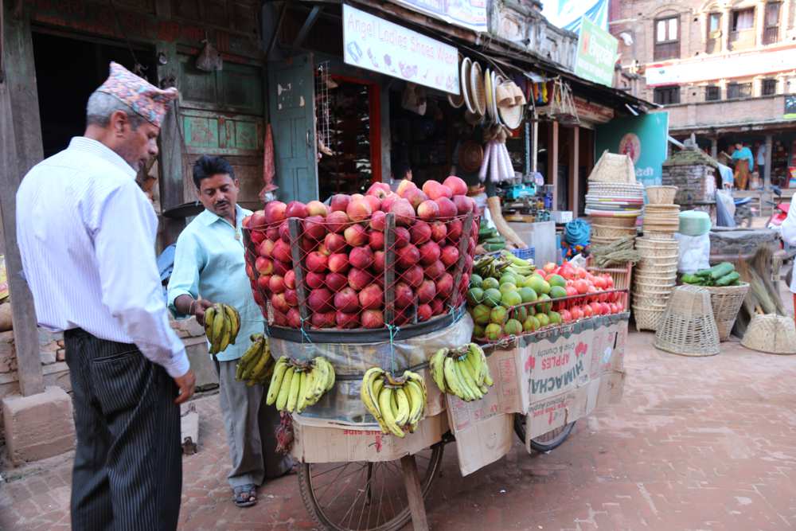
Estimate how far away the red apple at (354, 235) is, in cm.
225.2
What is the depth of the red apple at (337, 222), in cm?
229.3
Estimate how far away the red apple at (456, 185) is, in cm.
265.4
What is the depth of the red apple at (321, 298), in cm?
232.2
